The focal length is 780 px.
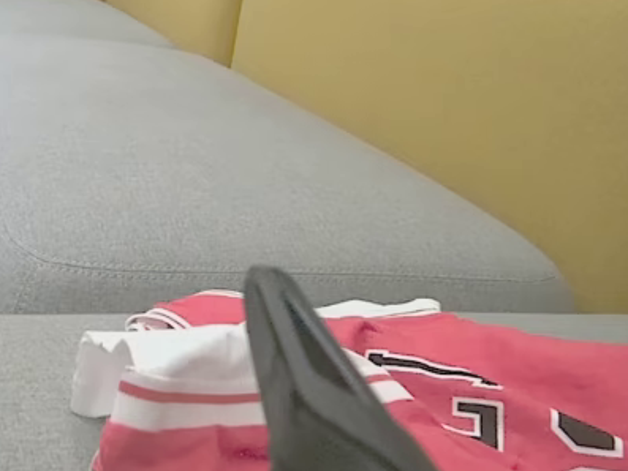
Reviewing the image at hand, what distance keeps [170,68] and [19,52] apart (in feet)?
0.839

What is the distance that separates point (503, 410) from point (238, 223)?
352 millimetres

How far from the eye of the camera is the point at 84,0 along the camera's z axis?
2276 millimetres

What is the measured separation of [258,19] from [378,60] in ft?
1.559

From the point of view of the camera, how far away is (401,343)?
0.419m

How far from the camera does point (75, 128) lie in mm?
826

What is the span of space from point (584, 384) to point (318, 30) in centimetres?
107.5

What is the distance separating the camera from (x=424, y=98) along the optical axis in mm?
1096

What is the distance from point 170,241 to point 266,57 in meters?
0.991

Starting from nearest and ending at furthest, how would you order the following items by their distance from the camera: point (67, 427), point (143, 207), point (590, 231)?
point (67, 427) → point (143, 207) → point (590, 231)

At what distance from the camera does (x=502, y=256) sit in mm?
787

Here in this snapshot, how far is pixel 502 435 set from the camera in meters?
0.359

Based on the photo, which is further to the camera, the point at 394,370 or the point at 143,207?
the point at 143,207

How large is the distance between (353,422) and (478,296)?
665mm

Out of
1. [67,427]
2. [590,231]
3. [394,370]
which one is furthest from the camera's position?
[590,231]

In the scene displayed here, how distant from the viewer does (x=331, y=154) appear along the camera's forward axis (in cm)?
92.7

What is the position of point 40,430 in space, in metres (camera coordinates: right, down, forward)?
(-0.109, 0.080, 0.299)

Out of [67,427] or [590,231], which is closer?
[67,427]

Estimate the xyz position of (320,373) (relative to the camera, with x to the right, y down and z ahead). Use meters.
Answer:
(0.000, 0.015, 0.089)

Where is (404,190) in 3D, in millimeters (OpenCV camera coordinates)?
(88, -47, 860)

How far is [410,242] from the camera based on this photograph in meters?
0.740

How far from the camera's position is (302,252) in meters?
0.674
